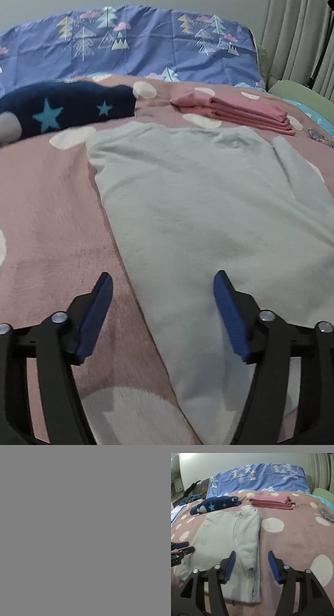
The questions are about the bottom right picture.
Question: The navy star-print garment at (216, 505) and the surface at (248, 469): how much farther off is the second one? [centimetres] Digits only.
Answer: 36.1

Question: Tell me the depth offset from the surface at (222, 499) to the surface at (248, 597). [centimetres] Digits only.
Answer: -30.1

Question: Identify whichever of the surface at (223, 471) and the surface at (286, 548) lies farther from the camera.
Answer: surface at (223, 471)

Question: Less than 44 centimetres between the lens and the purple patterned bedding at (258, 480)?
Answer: No.

